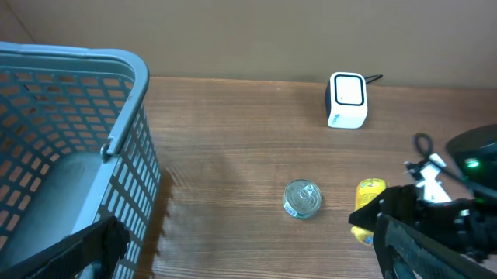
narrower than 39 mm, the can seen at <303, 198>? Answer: no
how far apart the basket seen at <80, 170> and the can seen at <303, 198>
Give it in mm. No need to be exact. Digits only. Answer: 467
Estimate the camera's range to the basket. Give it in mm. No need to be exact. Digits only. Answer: 526
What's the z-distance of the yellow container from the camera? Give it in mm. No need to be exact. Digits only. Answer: 378
